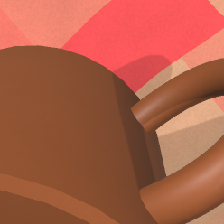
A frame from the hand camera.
<question>The point at (150, 171) further away than the point at (84, 4)?</question>
<answer>no</answer>
<question>Tell me the distance between the point at (66, 54) and the point at (17, 100). In cm, please. Tell me briefly.</question>
<answer>5.1 centimetres</answer>
<question>30 centimetres: is the point at (66, 54) farther than that from the camera?</question>
<answer>no</answer>
<question>If I drew a straight line from the point at (84, 4) to the point at (220, 114), how long would it be? In cm, please. Answer in a sentence.</question>
<answer>It comes to 5.9 centimetres.</answer>
<question>How far does the point at (17, 100) lie from the point of view of this shot? In cm, please. Tell me briefly.</question>
<answer>11.0 centimetres.</answer>
<question>Depth reading at the point at (220, 114)? In cm, please. Answer in a sentence.</question>
<answer>That's 17.1 centimetres.</answer>
